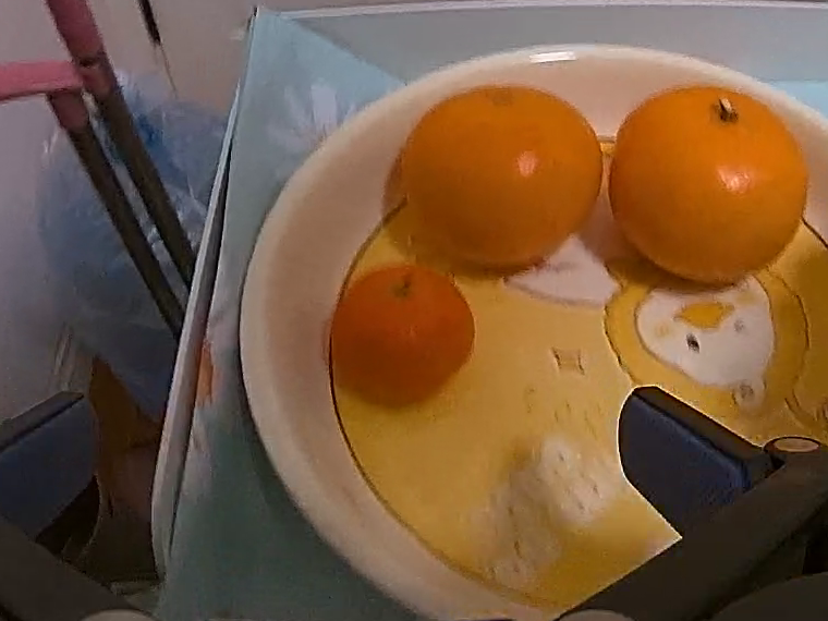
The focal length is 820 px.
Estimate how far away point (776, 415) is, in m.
0.200
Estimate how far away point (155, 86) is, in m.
0.858
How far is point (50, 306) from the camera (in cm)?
106.0
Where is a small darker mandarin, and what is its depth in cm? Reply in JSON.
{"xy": [403, 336], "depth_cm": 20.0}
